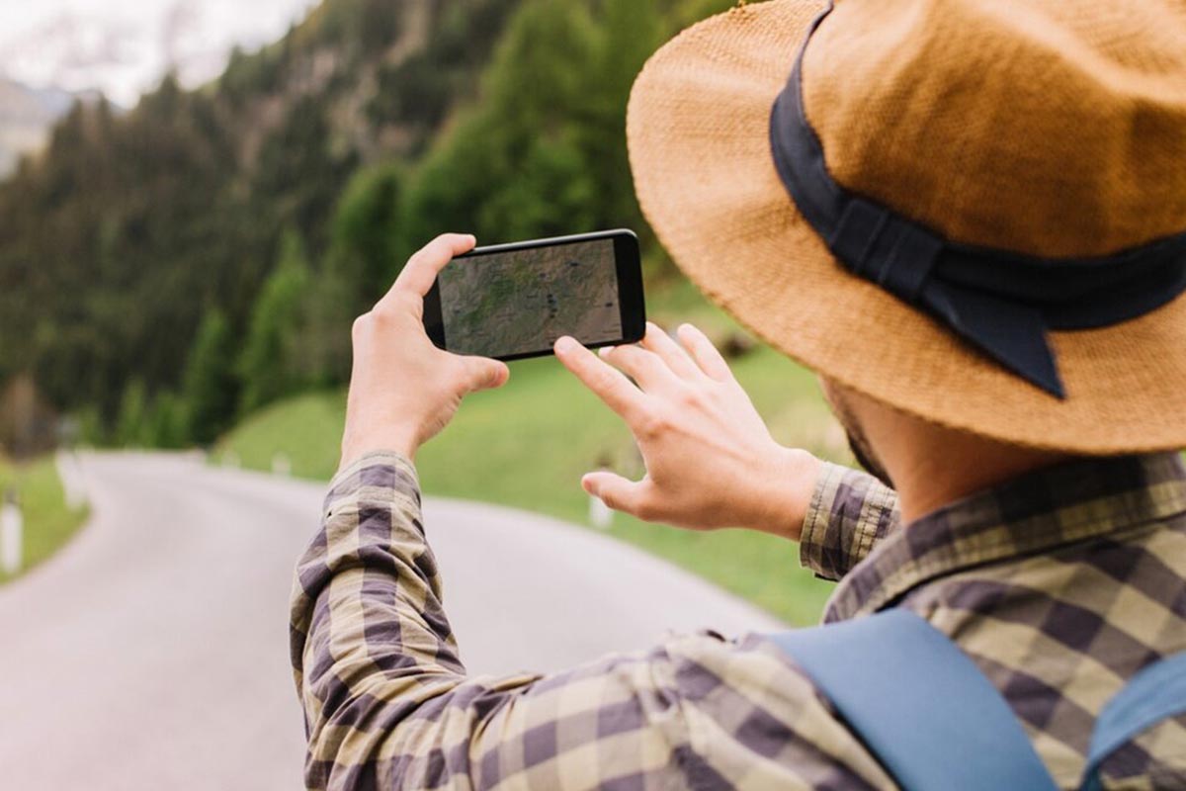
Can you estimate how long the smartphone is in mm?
132 mm

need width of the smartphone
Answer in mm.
68 mm

